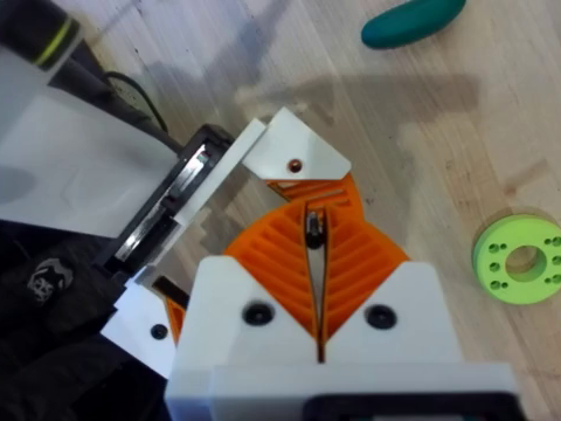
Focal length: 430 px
camera-to-holder near (174,192) distance: 9 inches
nearest to cam (pixel (37,287)|pixel (341,152)): pixel (341,152)
lens-to-pixel (50,176) distance: 7 inches
pixel (490,207) observed depth: 16 inches
camera-to-pixel (151,195) distance: 9 inches
